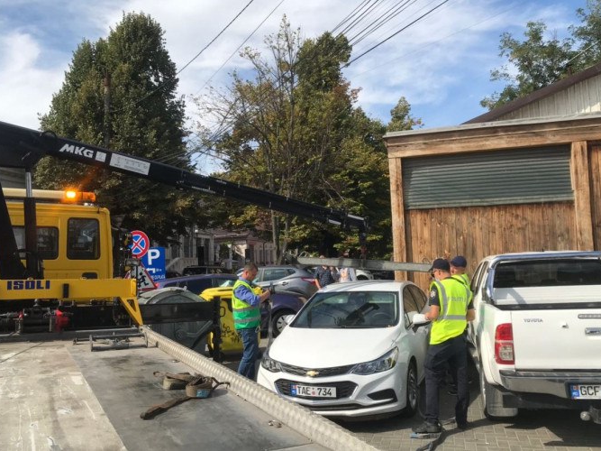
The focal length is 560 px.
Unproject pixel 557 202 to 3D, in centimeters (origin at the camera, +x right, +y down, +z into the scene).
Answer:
(466, -42, 1026)

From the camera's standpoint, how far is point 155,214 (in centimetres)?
2790

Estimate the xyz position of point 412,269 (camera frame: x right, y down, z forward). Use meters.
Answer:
(1.77, 0.69, 8.93)

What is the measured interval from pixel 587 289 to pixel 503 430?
216 cm

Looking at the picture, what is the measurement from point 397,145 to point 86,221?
6.06 metres

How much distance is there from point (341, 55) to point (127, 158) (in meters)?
26.6

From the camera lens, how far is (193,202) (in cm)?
2971

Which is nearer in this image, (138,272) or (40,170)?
(138,272)

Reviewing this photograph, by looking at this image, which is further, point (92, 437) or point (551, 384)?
point (551, 384)

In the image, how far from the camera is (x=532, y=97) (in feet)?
41.6

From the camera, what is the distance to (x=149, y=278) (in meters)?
12.1

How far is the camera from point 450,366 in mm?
6039

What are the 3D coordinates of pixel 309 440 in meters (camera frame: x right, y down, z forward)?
(0.05, 1.17, 3.05)

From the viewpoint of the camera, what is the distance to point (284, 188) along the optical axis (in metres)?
24.5

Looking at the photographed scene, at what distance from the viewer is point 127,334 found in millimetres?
5881

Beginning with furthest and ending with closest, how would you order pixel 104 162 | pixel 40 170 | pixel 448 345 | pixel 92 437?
pixel 40 170, pixel 104 162, pixel 448 345, pixel 92 437

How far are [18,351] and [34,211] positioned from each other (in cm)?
208

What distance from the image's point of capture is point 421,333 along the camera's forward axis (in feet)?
23.8

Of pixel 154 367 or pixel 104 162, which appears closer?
pixel 154 367

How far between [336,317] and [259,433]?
13.6ft

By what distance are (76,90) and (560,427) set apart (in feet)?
94.9

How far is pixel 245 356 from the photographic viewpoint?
293 inches

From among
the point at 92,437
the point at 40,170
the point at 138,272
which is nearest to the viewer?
the point at 92,437
